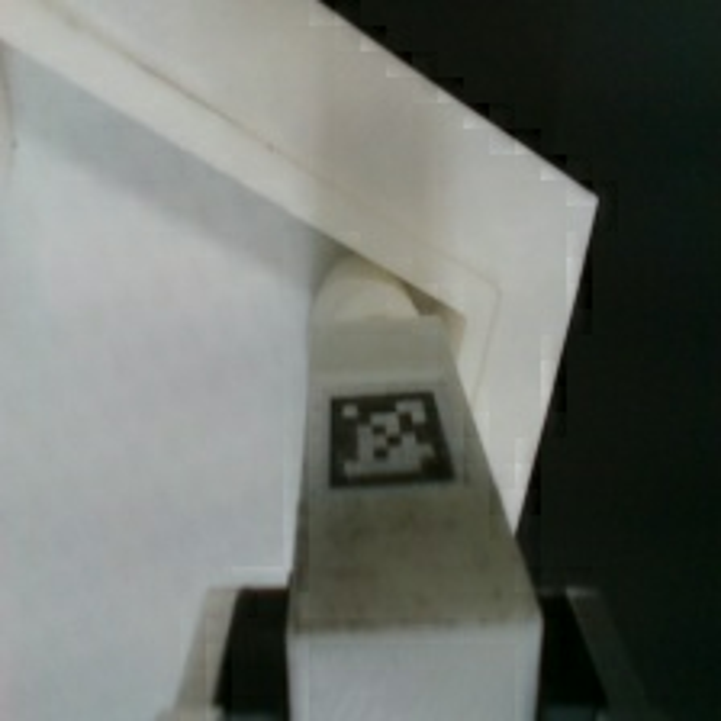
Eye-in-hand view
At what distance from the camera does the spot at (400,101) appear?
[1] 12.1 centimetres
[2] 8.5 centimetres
[1]
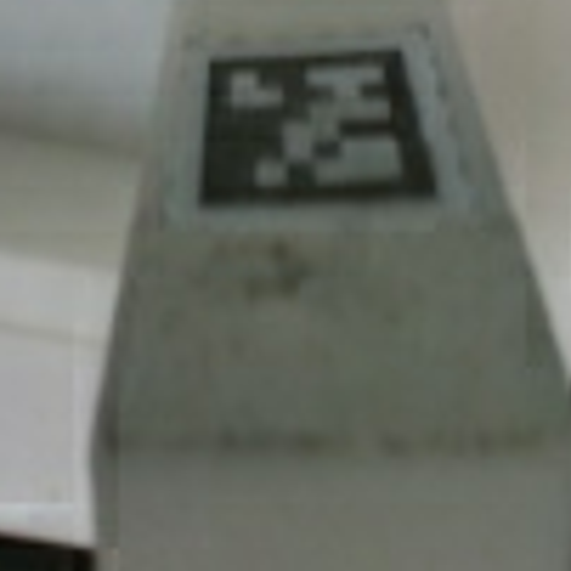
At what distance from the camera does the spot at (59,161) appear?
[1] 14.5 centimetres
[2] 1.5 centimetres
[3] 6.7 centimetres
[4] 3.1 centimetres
[1]
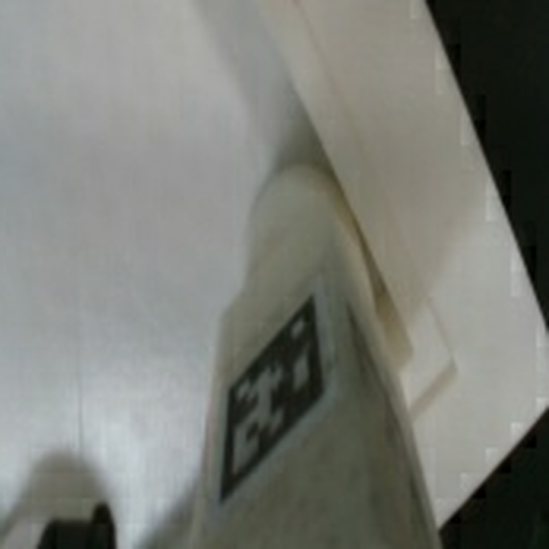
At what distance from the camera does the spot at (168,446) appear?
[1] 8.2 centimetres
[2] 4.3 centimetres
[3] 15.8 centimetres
[3]
